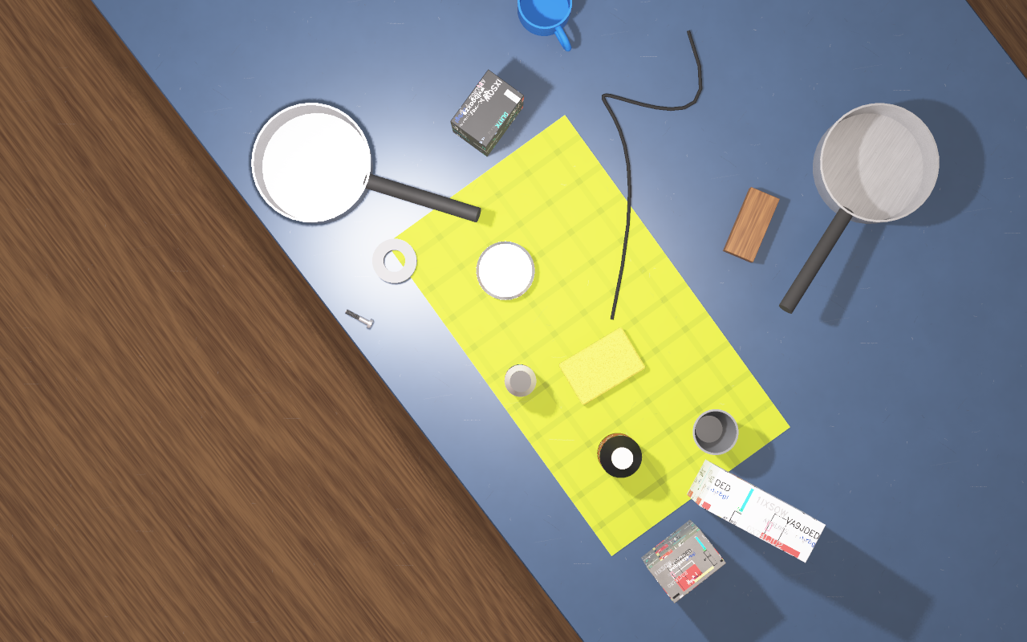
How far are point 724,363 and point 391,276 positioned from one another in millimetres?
503

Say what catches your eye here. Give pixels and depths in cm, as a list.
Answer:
- bottle (520, 380): 307.7 cm

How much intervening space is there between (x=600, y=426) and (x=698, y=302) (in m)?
0.231

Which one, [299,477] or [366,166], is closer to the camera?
[366,166]

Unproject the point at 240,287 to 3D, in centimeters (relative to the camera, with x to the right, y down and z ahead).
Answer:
(-49.1, -6.0, 395.2)

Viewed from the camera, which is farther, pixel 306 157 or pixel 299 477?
pixel 299 477

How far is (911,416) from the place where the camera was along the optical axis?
322.2cm

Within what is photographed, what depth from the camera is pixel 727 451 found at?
10.212 ft

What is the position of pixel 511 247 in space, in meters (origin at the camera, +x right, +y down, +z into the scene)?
(-0.003, -0.106, 3.185)

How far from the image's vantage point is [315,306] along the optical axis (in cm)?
395.2

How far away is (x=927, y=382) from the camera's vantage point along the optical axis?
3222 millimetres

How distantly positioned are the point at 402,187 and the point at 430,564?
1040 millimetres

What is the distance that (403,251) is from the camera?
320.0 centimetres

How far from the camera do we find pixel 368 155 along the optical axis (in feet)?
10.261

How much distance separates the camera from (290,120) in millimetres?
3218

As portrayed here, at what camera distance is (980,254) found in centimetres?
322.4

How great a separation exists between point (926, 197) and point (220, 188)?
138.8cm

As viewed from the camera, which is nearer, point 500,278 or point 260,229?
point 500,278
